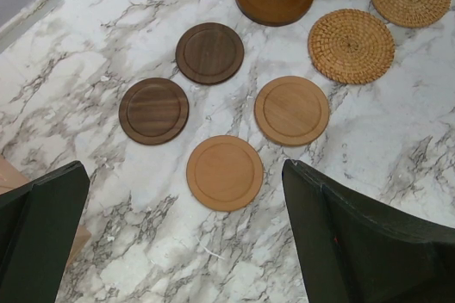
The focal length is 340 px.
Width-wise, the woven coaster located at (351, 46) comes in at 106 mm.
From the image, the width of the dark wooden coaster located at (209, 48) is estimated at 88 mm.
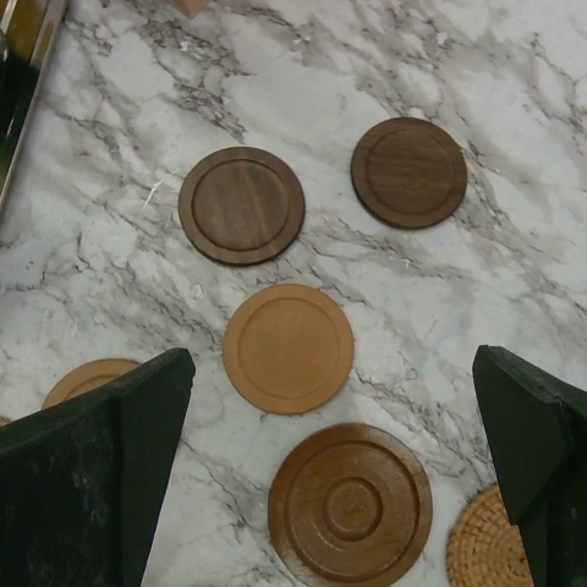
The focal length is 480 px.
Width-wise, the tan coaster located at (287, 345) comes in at 89 mm.
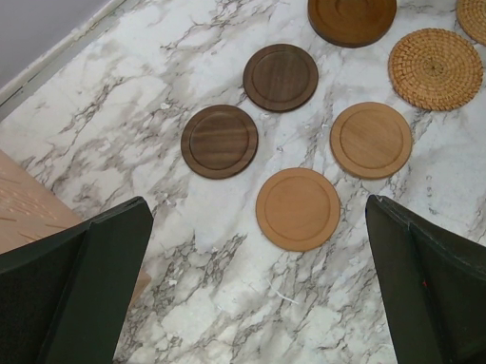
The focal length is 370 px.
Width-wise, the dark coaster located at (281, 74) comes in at 88 mm.
